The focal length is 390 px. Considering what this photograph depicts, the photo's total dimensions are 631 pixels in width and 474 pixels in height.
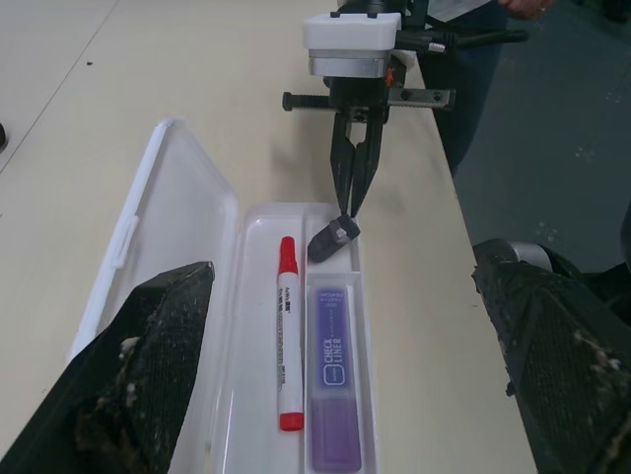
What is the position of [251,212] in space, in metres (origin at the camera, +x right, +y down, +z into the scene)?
(-0.049, -0.020, 0.309)

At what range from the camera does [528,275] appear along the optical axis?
82mm

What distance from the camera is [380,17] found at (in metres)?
0.191

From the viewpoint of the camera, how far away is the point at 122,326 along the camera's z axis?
0.068 meters

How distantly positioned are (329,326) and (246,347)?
5.4cm

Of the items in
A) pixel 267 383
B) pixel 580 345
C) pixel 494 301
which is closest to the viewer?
pixel 580 345

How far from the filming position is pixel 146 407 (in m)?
0.064

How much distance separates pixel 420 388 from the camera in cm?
23.7

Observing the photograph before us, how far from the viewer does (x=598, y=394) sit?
0.197 feet

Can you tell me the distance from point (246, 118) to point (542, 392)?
360 millimetres

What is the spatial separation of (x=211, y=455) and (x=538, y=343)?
195 mm

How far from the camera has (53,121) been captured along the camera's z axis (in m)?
0.387

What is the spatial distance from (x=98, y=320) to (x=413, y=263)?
20.8 cm

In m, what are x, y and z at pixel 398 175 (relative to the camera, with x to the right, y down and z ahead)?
(0.072, -0.054, 0.339)

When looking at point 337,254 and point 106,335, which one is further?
point 337,254

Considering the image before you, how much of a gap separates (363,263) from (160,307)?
22.4 cm

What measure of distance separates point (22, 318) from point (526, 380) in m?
0.299

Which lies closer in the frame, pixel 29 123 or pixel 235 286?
pixel 235 286

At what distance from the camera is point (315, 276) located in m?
0.268

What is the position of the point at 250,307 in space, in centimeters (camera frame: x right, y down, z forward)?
(-4.3, 4.6, 26.2)

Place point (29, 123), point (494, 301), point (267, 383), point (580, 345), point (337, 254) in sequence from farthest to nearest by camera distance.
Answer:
point (29, 123), point (337, 254), point (267, 383), point (494, 301), point (580, 345)

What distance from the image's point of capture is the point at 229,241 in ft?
0.927
